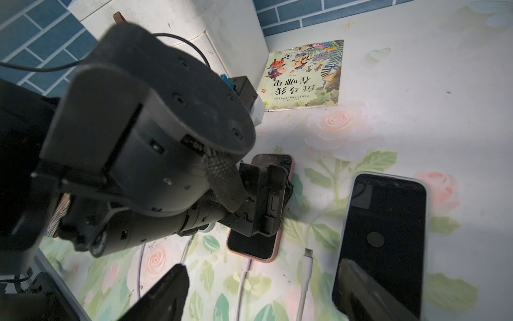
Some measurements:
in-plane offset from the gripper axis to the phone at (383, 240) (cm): 13.2 to the right; 6.3 down
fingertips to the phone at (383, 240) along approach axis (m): 0.078
